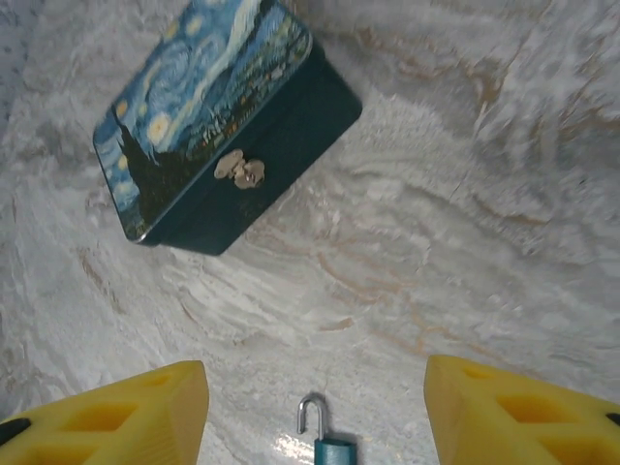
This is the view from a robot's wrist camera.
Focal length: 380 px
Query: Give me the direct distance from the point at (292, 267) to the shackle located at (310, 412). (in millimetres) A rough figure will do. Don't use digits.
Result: Ninety-five millimetres.
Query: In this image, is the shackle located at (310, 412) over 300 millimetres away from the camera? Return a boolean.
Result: False
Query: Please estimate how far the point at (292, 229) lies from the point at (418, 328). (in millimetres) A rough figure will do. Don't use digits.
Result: One hundred twelve millimetres.
